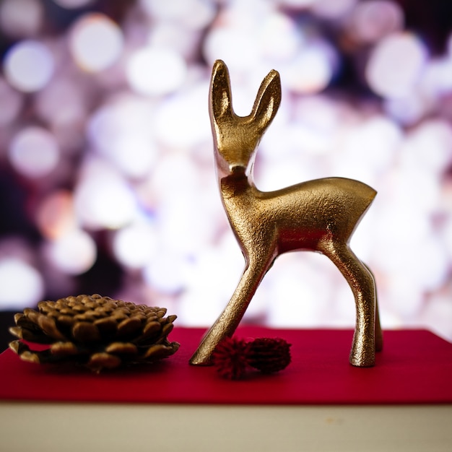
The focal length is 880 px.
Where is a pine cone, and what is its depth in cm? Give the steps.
Position in the image: (94, 333)
Endpoints: (9, 330), (178, 344)
Apparent span = sqrt((178 - 9)^2 + (344 - 330)^2) = 170 px
Real span ≈ 6.0 cm
Distance = focal length * real span / apparent span = 880 * 6.0 / 170 = 31.1 cm
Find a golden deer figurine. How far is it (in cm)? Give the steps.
Position in the image: (283, 218)
Endpoints: (214, 66), (357, 365)
Apparent span = sqrt((357 - 214)^2 + (365 - 66)^2) = 331 px
Real span ≈ 12.7 cm
Distance = focal length * real span / apparent span = 880 * 12.7 / 331 = 33.8 cm
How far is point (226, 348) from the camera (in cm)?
31.5
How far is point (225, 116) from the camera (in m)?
0.335
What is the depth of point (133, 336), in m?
0.313
